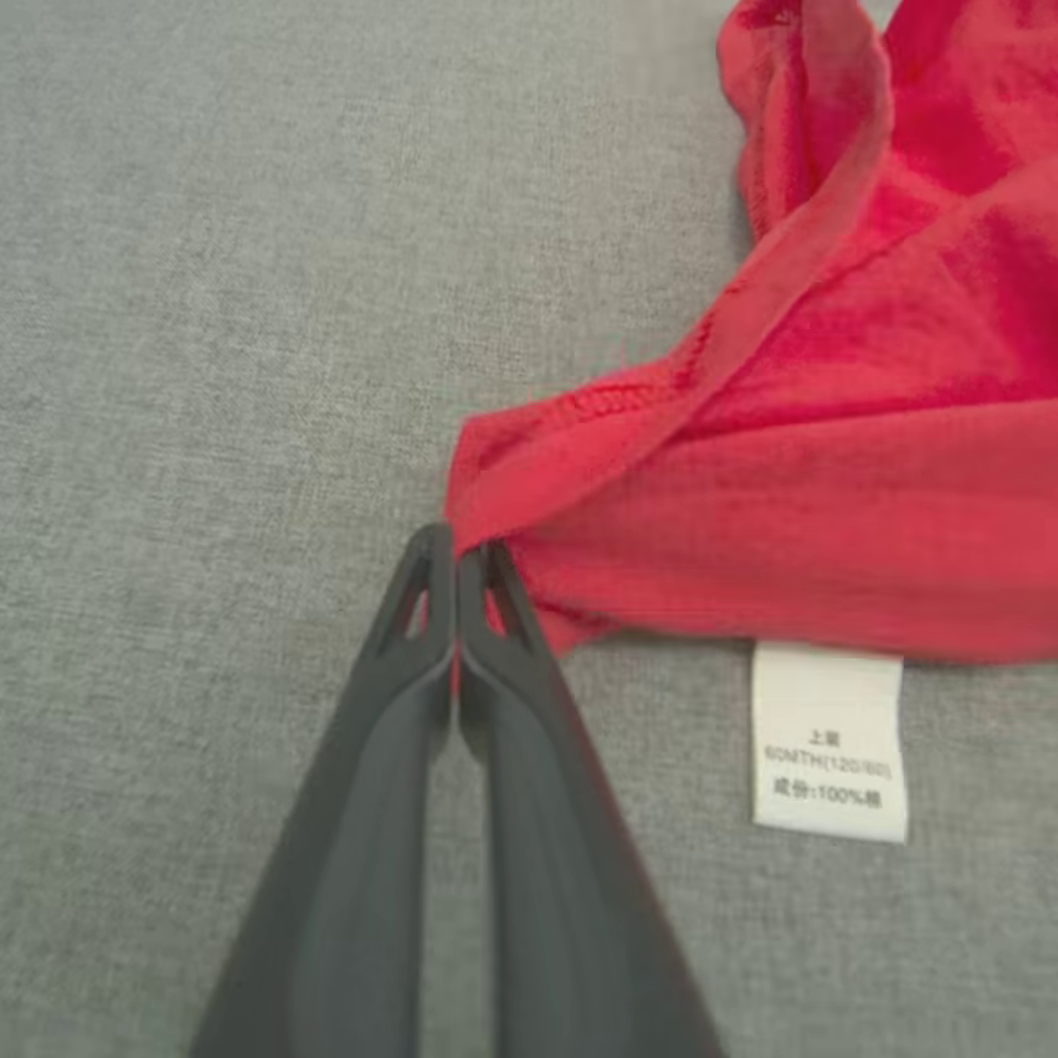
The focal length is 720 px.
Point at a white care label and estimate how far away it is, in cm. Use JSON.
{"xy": [828, 754], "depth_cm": 12.1}
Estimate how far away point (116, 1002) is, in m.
0.101
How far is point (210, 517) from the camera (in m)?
0.135
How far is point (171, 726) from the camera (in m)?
0.118
